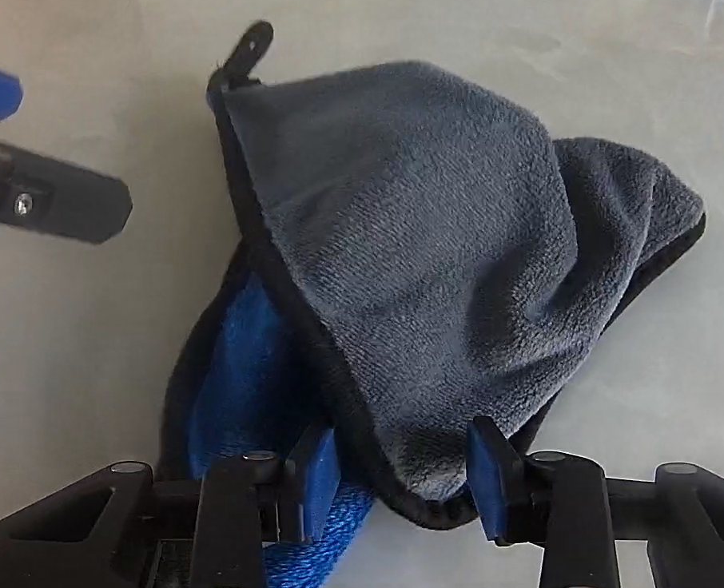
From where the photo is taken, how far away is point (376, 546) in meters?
0.17

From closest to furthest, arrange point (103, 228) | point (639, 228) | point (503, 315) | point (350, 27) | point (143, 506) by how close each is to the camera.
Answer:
point (143, 506) < point (103, 228) < point (503, 315) < point (639, 228) < point (350, 27)

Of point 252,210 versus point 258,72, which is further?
point 258,72

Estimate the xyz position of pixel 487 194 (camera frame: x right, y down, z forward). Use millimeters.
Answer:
(38, -30, 178)

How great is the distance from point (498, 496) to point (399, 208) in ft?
0.31

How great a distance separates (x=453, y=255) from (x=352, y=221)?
0.03 metres

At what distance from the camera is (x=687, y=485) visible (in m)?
0.08

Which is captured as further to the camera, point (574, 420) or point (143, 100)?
point (143, 100)

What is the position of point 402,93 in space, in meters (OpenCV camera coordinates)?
(0.014, -0.072, 0.206)

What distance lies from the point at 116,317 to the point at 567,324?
16.5cm

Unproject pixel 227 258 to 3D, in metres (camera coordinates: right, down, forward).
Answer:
(-0.055, -0.014, 0.238)

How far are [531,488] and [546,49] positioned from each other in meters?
0.34

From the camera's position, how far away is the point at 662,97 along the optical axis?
0.32 m

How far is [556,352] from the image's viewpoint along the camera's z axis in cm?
17.3

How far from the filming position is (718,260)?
23.9 cm

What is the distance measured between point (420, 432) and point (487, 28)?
0.31 meters

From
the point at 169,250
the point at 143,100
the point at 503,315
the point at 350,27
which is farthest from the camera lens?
the point at 350,27

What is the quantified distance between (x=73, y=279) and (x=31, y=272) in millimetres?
24

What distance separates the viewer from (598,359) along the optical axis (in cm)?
20.6

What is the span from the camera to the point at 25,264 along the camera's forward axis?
240 mm

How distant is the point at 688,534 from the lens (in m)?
0.07

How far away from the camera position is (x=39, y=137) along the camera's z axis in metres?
0.30

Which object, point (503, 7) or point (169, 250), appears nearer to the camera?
point (169, 250)
